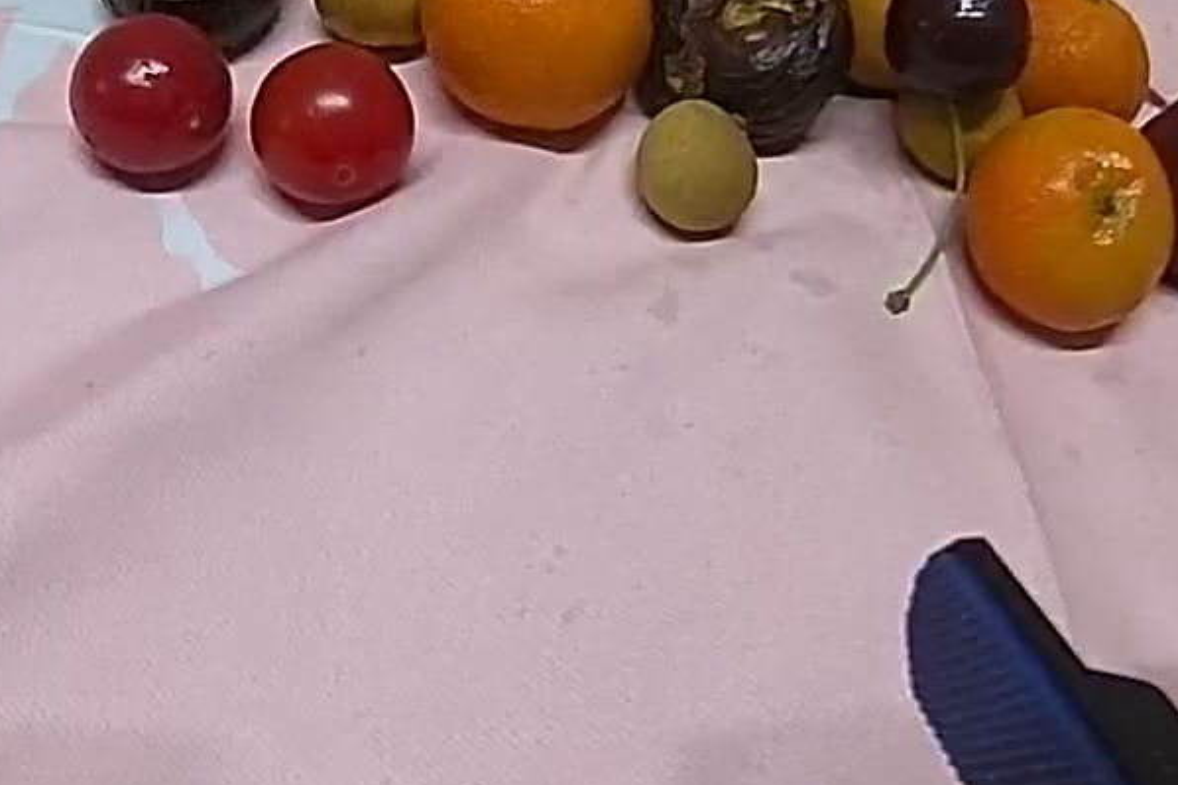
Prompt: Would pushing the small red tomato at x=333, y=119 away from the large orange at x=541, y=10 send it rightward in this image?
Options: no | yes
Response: no

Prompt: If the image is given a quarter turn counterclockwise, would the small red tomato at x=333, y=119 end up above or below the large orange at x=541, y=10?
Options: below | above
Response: below

